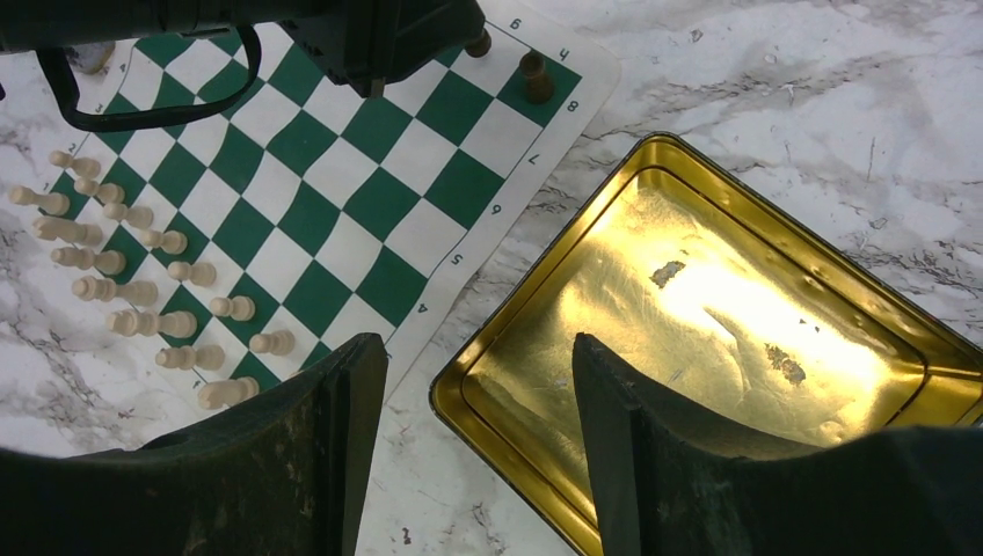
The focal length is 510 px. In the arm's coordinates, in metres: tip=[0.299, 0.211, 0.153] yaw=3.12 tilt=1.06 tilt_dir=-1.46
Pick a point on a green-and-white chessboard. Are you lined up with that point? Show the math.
Green-and-white chessboard: pixel (346, 202)
Going straight down, the gripper lands at: (543, 355)
Offset right in the image ≈ -0.123 m
Offset up in the image ≈ 0.097 m
Image right, in the arm's axes = (cos(yaw), sin(yaw)) = (cos(3.12), sin(3.12)) = (-1.000, 0.022)
Image up, in the arm's axes = (-sin(yaw), cos(yaw)) = (-0.022, -1.000)
Move = offset right × image right + offset up × image up = -0.123 × (-1.000, 0.022) + 0.097 × (-0.022, -1.000) = (0.121, -0.100) m
Target = tip + move = (0.299, 0.211) + (0.121, -0.100) = (0.420, 0.111) m
Distance to move = √(0.121² + (-0.100)²) = 0.157 m
Lined up (within 0.02 m)? 0.157 ≥ 0.02, so no
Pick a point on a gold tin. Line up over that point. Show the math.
Gold tin: pixel (684, 272)
Going straight down, the gripper lands at: (543, 355)
Offset right in the image ≈ 0.075 m
Offset up in the image ≈ 0.042 m
Image right, in the arm's axes = (cos(yaw), sin(yaw)) = (cos(3.12), sin(3.12)) = (-1.000, 0.022)
Image up, in the arm's axes = (-sin(yaw), cos(yaw)) = (-0.022, -1.000)
Move = offset right × image right + offset up × image up = 0.075 × (-1.000, 0.022) + 0.042 × (-0.022, -1.000) = (-0.076, -0.040) m
Target = tip + move = (0.299, 0.211) + (-0.076, -0.040) = (0.223, 0.171) m
Distance to move = √((-0.076)² + (-0.040)²) = 0.086 m
Lined up before the move (within 0.02 m)? 0.086 ≥ 0.02, so no
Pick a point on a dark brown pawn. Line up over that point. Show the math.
Dark brown pawn: pixel (530, 64)
Going straight down, the gripper lands at: (543, 355)
Offset right in the image ≈ 0.002 m
Offset up in the image ≈ 0.153 m
Image right, in the arm's axes = (cos(yaw), sin(yaw)) = (cos(3.12), sin(3.12)) = (-1.000, 0.022)
Image up, in the arm's axes = (-sin(yaw), cos(yaw)) = (-0.022, -1.000)
Move = offset right × image right + offset up × image up = 0.002 × (-1.000, 0.022) + 0.153 × (-0.022, -1.000) = (-0.005, -0.153) m
Target = tip + move = (0.299, 0.211) + (-0.005, -0.153) = (0.294, 0.058) m
Distance to move = √((-0.005)² + (-0.153)²) = 0.153 m
Lined up before the move (within 0.02 m)? 0.153 ≥ 0.02, so no
